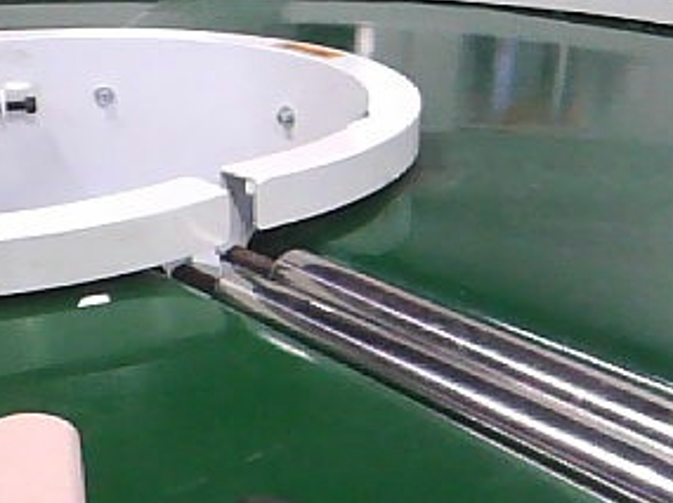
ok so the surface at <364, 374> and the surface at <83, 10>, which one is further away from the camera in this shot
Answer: the surface at <83, 10>
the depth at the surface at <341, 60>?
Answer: 1010 millimetres
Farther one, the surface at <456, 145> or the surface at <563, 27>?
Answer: the surface at <563, 27>
